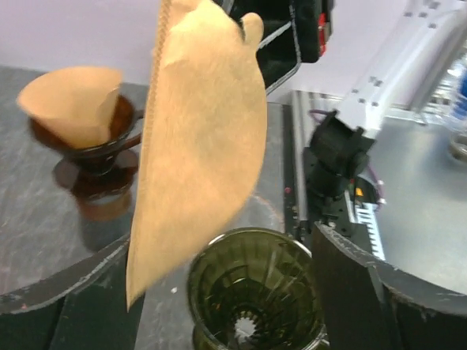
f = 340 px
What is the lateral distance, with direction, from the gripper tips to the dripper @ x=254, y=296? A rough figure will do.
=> Right by 2 cm.
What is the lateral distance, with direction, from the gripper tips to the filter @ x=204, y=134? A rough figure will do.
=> Left by 1 cm.
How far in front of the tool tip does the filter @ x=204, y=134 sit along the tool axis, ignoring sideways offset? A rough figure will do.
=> 2 cm.
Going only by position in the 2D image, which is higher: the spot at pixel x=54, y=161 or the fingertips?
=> The spot at pixel x=54, y=161.
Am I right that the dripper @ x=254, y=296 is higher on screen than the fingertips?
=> No.
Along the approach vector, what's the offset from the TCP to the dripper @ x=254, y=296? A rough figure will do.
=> 4 cm.
